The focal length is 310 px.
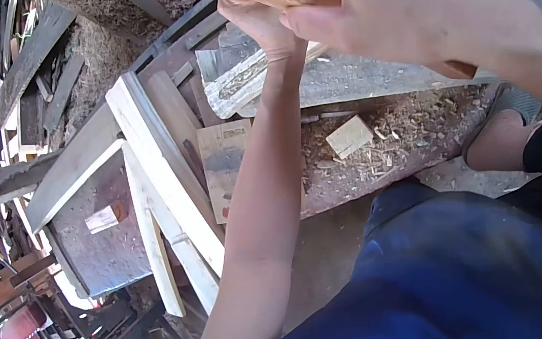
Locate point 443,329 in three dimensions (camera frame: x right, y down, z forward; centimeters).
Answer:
(10.2, 10.0, 15.2)

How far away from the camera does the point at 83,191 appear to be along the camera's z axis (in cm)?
90.2

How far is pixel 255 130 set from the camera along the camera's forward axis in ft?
0.975

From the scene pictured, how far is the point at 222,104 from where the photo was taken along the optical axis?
47.7 cm

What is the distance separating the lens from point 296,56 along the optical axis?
0.897 feet

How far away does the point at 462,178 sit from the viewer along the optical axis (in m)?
1.074

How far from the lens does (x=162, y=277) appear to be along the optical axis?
82.2cm

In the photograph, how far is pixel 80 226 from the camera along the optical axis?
3.151 feet

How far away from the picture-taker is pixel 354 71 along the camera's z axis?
0.416 metres

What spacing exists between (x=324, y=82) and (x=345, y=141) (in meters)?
0.160

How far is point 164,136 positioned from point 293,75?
1.398 feet

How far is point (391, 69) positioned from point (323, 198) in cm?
31.5

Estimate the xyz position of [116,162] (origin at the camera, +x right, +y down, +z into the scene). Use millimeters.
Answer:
(-436, -23, 797)

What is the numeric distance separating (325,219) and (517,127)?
0.987m

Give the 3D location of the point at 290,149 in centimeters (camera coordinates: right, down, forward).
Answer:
(1.8, -1.9, 29.6)

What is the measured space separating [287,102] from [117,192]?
0.732 metres

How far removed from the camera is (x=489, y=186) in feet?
3.377
